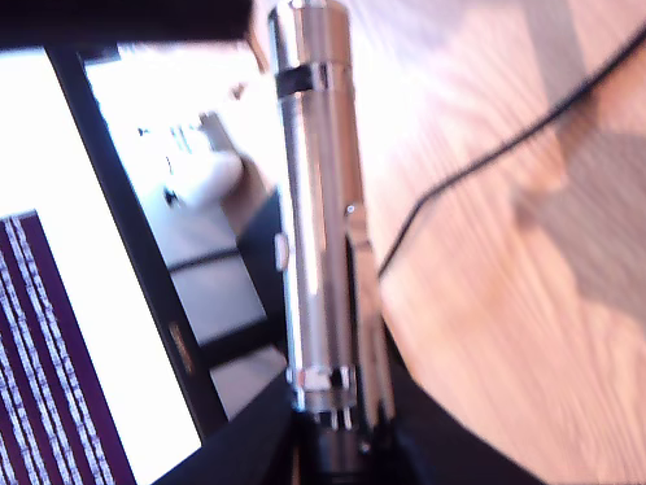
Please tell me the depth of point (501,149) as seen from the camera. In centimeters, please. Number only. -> 24.8
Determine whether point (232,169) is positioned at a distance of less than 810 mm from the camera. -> Yes.
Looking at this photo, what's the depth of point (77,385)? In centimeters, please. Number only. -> 34.2
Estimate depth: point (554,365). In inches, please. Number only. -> 10.3
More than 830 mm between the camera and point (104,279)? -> No.
